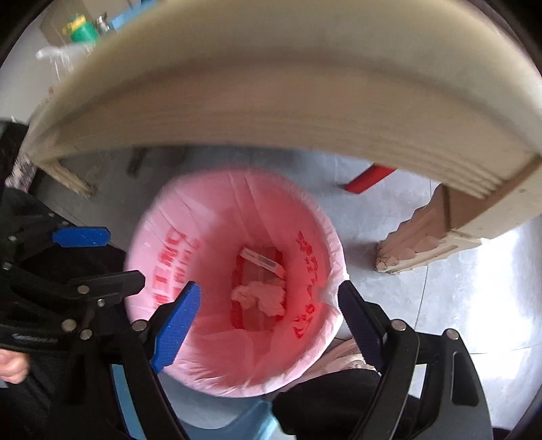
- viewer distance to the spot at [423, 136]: 7 cm
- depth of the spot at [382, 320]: 7 cm
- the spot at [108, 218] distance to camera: 62 cm
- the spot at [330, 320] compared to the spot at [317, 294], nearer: the spot at [330, 320]
